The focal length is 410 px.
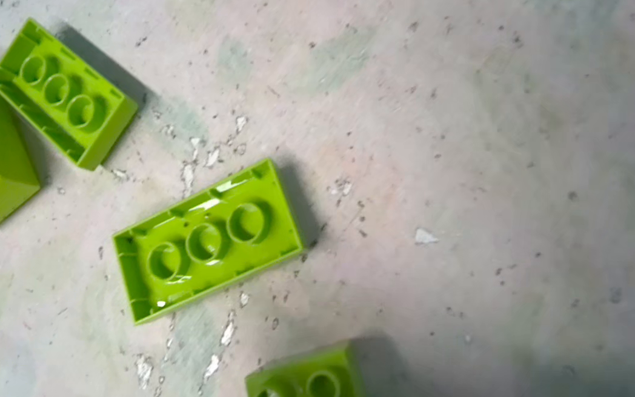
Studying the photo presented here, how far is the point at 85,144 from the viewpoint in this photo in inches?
6.29

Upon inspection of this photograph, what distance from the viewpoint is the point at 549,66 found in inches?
5.46

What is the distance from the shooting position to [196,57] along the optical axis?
0.537 feet

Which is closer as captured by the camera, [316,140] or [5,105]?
[316,140]

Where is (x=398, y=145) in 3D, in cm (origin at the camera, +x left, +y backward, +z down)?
(-2.7, -14.3, -1.7)

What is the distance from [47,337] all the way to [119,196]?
60 millimetres

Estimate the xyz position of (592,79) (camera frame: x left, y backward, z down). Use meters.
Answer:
(-0.086, -0.136, -0.035)

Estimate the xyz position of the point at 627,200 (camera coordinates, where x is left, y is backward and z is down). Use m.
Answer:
(-0.091, -0.128, 0.001)

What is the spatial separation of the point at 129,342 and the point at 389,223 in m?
0.104

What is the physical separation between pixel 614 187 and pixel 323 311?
0.095 meters

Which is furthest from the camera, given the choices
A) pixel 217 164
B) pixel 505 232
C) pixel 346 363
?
pixel 217 164

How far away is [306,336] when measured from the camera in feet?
0.453

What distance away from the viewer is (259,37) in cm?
16.0

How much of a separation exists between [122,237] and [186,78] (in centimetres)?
6.4

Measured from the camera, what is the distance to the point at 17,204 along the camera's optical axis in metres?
0.163

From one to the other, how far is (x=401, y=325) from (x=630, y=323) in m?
0.063

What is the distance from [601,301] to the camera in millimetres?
125

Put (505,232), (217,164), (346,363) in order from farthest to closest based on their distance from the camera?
(217,164) → (505,232) → (346,363)

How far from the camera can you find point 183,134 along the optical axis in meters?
0.159

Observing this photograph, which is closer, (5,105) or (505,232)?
(505,232)

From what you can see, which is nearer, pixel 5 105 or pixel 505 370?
pixel 505 370

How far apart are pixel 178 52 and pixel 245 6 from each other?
33 mm

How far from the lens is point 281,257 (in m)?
0.129
